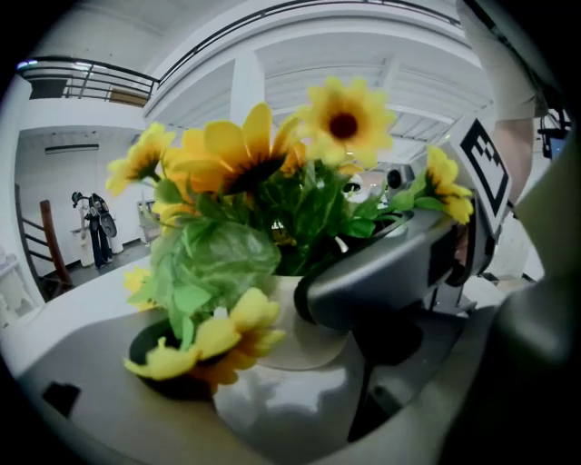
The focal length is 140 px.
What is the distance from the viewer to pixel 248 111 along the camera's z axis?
0.887m
